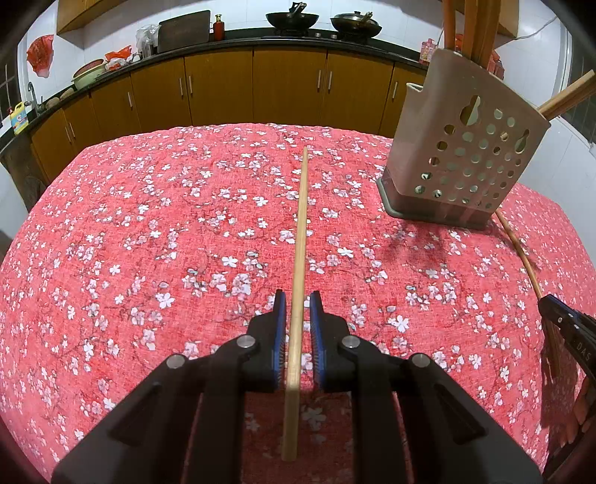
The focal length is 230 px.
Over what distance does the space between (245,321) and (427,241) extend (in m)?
0.154

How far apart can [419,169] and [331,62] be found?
1.178 meters

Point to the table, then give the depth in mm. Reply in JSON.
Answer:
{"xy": [149, 242], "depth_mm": 150}

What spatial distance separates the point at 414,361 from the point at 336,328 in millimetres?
34

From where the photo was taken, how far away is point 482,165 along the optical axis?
5.20 inches

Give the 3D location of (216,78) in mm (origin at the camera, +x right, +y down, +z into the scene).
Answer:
(-432, -889, 946)

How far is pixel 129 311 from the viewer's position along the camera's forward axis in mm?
114

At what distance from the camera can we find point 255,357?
71mm

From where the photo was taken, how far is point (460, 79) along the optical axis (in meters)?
0.085

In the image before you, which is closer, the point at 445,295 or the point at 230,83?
the point at 445,295

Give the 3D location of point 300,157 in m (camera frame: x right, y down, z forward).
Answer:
(0.003, -0.092, 0.234)

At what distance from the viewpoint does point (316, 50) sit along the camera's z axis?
861 mm

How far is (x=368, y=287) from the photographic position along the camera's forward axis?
140mm

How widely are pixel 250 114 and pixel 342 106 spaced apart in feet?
1.734

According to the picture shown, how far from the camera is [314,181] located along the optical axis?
8.16 inches

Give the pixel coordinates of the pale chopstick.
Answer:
(300, 238)

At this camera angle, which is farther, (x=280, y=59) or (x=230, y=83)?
(x=230, y=83)

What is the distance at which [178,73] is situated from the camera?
0.871 meters

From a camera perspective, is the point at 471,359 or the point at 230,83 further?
the point at 230,83
